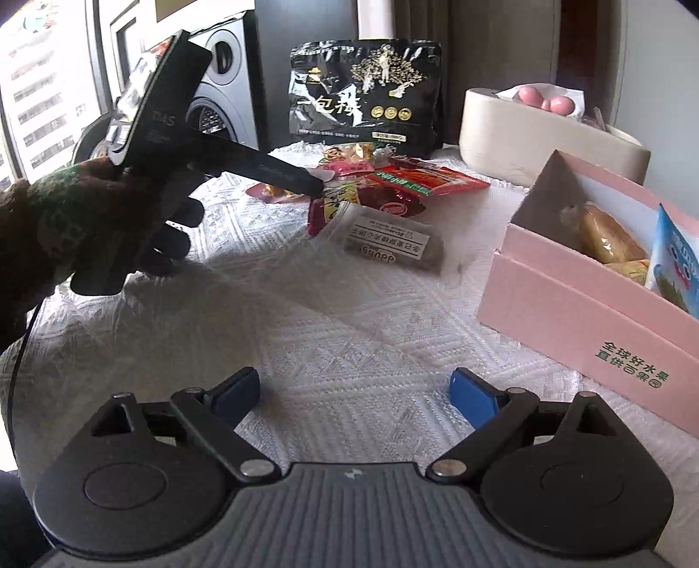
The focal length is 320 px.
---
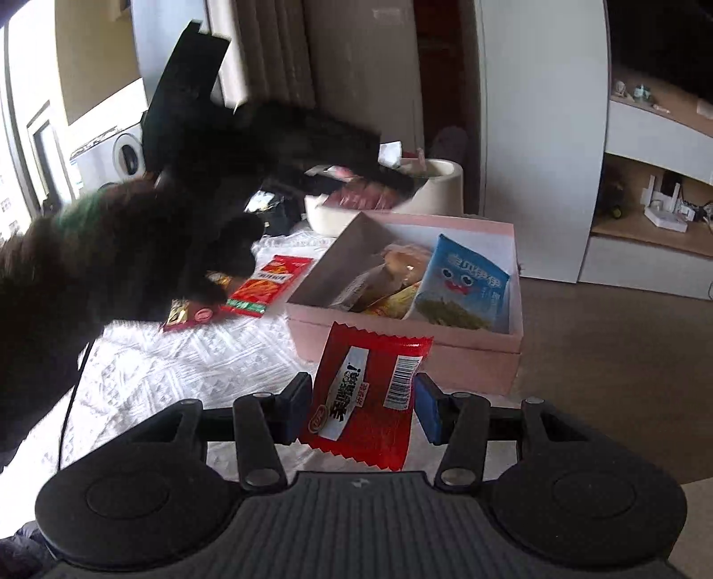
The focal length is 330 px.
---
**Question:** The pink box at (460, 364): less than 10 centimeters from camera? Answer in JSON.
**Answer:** {"result": false}

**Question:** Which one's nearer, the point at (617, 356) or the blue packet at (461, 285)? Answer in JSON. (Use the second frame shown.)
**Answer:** {"result": "blue packet at (461, 285)"}

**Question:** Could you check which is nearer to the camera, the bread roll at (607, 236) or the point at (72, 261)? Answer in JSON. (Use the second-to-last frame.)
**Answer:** {"result": "point at (72, 261)"}

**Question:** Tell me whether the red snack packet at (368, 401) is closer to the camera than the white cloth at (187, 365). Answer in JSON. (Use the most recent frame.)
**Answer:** {"result": true}

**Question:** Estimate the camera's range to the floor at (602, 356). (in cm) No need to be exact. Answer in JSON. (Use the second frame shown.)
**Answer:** {"result_cm": 89}

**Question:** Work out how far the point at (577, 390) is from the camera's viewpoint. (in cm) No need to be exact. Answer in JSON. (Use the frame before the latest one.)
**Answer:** {"result_cm": 14}

